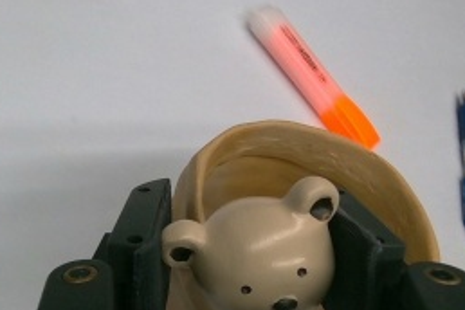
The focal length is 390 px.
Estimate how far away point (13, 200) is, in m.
0.168
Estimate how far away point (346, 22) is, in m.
0.312
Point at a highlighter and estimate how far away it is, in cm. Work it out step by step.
Pixel: (341, 116)
Opposite edges: (299, 91), (326, 69)
Size in the image = √((326 − 299)² + (91 − 69)²) = 35 px
Actual size ≈ 2.3 cm
Depth = focal length × actual size ÷ size in the image = 390 × 2.3 ÷ 35 = 25.6 cm
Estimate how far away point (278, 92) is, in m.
0.254
